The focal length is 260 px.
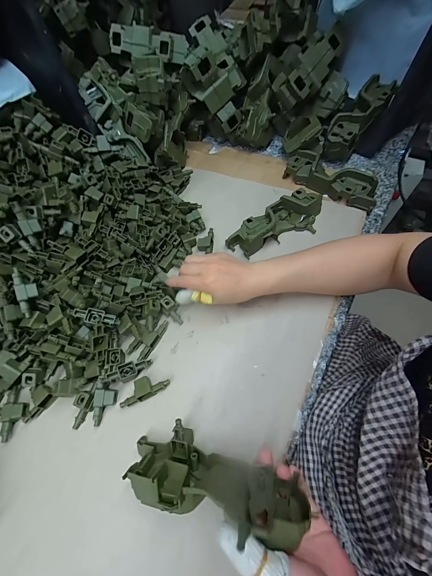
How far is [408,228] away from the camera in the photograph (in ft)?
3.64

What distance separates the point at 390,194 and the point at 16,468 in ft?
2.45

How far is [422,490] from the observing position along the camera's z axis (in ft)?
0.69

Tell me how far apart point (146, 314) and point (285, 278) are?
8.14 inches

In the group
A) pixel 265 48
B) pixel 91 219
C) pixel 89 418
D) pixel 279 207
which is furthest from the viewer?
pixel 265 48

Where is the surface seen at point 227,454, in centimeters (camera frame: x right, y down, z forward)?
(1.4, 20.1, 31.1)

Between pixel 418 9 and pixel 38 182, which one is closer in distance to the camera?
pixel 38 182

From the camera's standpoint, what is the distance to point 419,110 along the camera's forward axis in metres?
0.59

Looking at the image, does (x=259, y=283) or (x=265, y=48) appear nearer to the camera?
(x=259, y=283)

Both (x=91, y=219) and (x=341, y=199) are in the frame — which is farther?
(x=341, y=199)

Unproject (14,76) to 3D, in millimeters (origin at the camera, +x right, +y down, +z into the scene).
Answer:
(-315, -332, 399)

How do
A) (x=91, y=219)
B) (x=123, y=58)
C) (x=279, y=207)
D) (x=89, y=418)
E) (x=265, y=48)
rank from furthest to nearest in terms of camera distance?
1. (x=123, y=58)
2. (x=265, y=48)
3. (x=279, y=207)
4. (x=91, y=219)
5. (x=89, y=418)

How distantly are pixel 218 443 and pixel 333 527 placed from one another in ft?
0.77

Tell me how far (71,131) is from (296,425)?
568 mm

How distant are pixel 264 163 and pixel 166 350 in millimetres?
457

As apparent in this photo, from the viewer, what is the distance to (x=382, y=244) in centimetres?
34.9

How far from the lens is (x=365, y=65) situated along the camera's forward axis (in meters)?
0.57

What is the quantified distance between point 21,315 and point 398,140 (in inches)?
31.86

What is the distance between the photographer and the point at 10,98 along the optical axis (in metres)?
0.39

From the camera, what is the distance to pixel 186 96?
530 millimetres

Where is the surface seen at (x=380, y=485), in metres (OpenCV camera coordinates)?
(0.188, 0.225, 0.296)

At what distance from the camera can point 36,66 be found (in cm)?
39.2

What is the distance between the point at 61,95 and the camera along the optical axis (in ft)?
1.37
